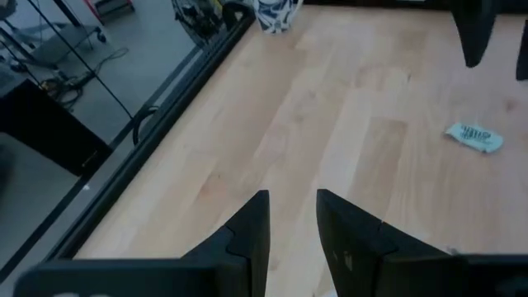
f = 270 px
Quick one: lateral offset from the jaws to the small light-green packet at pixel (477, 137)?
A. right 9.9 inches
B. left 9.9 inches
A
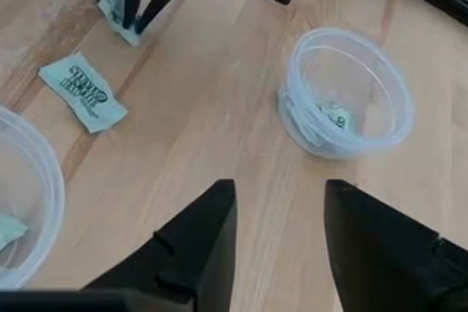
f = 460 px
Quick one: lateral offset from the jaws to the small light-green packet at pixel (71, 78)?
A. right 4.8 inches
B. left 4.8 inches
B
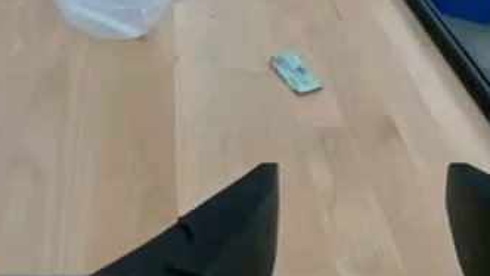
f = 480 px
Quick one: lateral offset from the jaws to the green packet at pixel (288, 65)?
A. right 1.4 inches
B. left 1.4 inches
B
